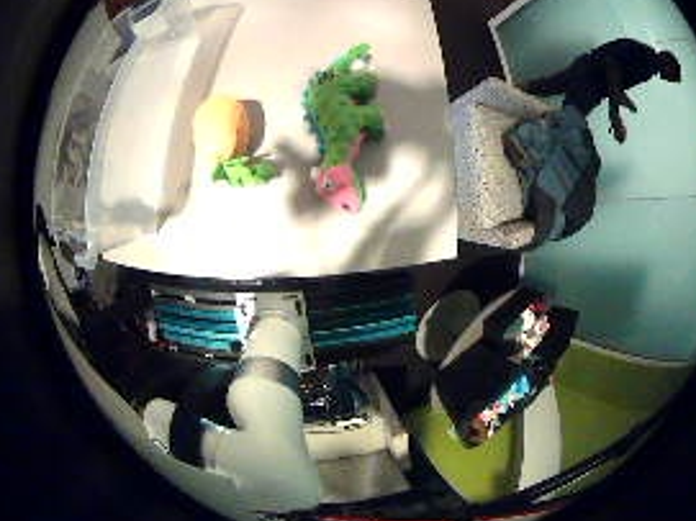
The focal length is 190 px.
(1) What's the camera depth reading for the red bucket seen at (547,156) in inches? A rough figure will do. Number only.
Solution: no red bucket visible
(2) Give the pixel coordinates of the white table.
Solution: (283,229)
